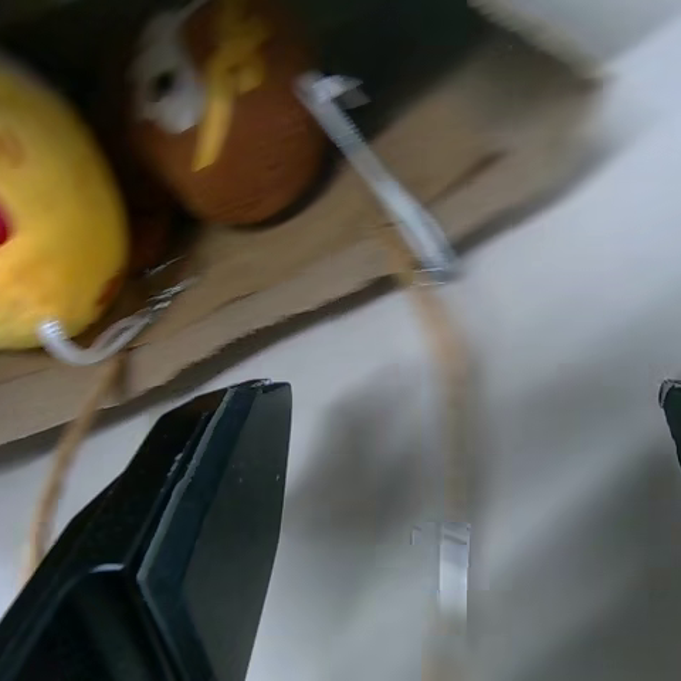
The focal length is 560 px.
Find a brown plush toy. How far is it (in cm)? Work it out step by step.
Location: (220, 126)
Edge pixels: (133, 113), (303, 109)
Span in pixels = √((303 − 133)² + (113 − 109)²) = 170 px
Real span ≈ 4.2 cm
Distance = focal length × real span / span in pixels = 560 × 4.2 / 170 = 13.8 cm
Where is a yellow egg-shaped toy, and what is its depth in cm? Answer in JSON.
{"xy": [47, 230], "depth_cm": 12.1}
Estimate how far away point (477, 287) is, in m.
0.13
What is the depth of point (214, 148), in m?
0.13
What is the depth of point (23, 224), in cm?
11.8
